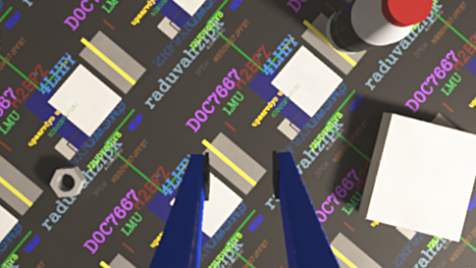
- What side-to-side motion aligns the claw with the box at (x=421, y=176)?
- Right 172 mm
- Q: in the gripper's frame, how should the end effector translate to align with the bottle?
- Right 99 mm, then up 27 mm
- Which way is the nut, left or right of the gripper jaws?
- Left
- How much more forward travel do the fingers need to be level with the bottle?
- 143 mm
